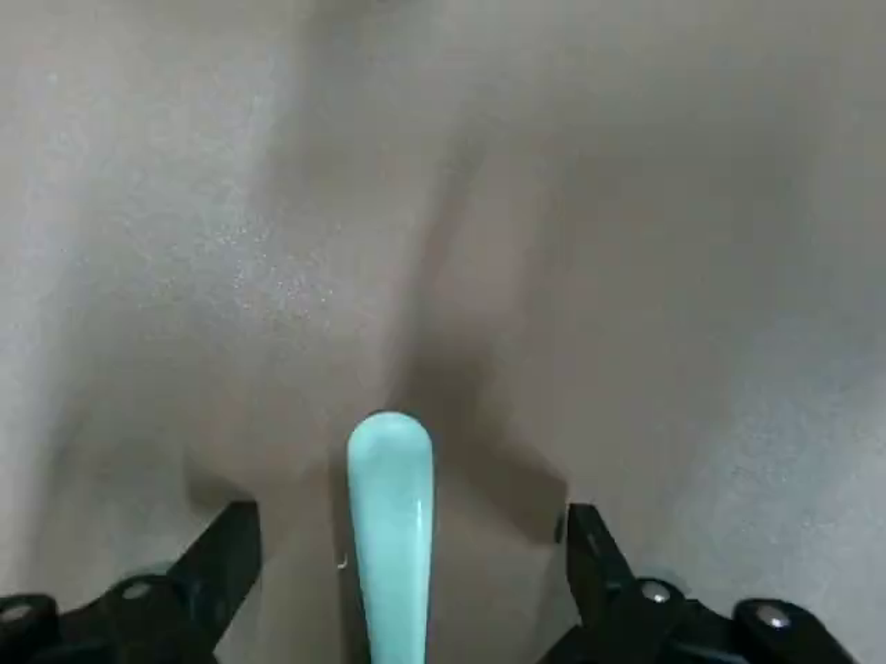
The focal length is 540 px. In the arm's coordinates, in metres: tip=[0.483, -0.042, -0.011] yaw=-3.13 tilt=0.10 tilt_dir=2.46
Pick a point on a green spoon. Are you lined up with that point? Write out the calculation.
Green spoon: pixel (393, 533)
Where the gripper would land: (416, 513)
Error right in the image ≈ -0.006 m
Error up in the image ≈ 0.004 m
Image right, in the arm's axes = (cos(yaw), sin(yaw)) = (cos(-3.13), sin(-3.13)) = (-1.000, -0.012)
Image up, in the arm's axes = (-sin(yaw), cos(yaw)) = (0.012, -1.000)
Move = error right × image right + error up × image up = -0.006 × (-1.000, -0.012) + 0.004 × (0.012, -1.000) = (0.006, -0.004) m
New position = tip + move = (0.483, -0.042) + (0.006, -0.004) = (0.489, -0.046) m
Length of the move = √(0.006² + (-0.004)²) = 0.007 m
Lined up (within 0.02 m)? 0.007 < 0.02, so yes
